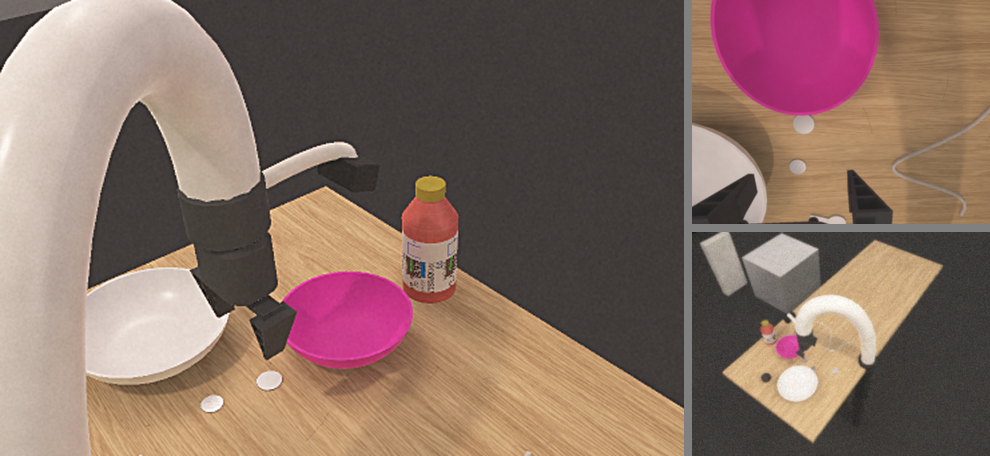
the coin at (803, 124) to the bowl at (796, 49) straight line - 3 inches
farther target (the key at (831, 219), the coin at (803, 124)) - the key
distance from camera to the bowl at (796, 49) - 7 inches
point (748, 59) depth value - 7 inches
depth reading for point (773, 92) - 7 inches
